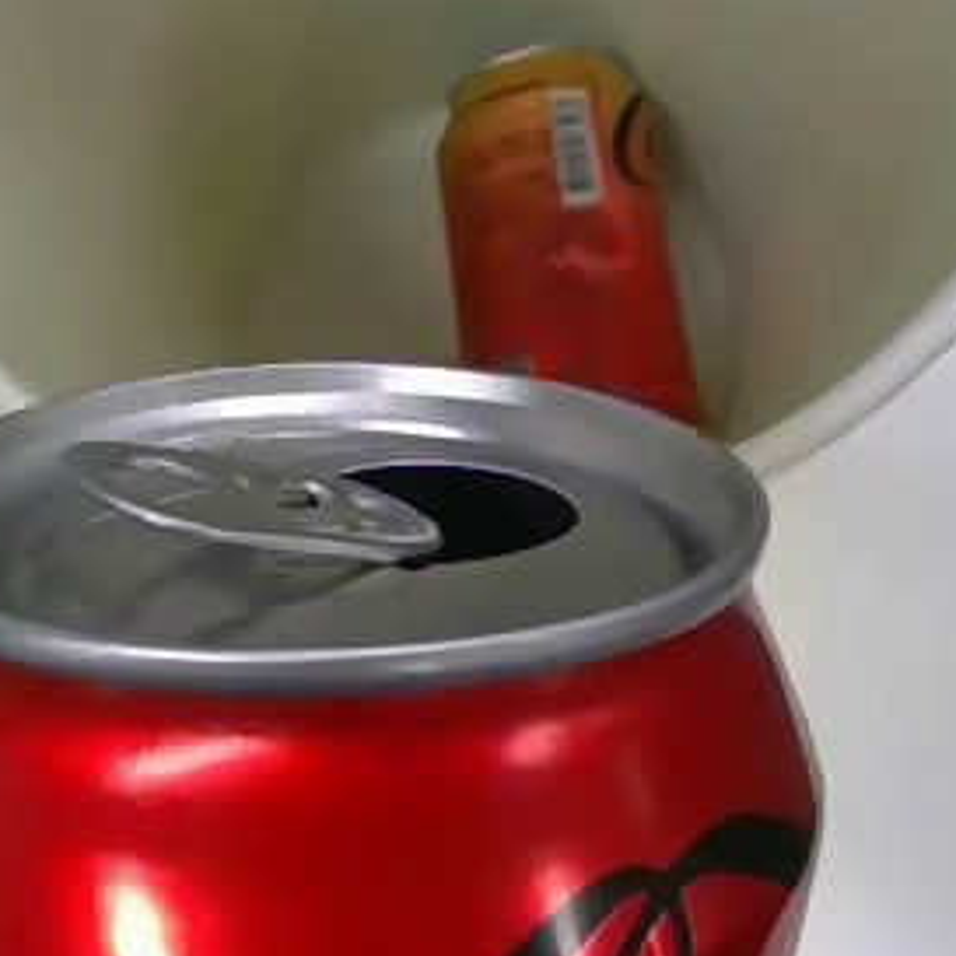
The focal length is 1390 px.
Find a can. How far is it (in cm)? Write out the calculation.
Location: (551, 187)
Endpoints: (450, 250), (663, 230)
Span in the image = √((663 - 450)² + (250 - 230)²) = 214 px
Real span ≈ 5.8 cm
Distance from the camera = focal length × real span / span in the image = 1390 × 5.8 / 214 = 37.7 cm
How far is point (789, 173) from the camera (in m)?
0.364
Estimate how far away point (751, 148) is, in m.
0.380
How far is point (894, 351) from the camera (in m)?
0.192
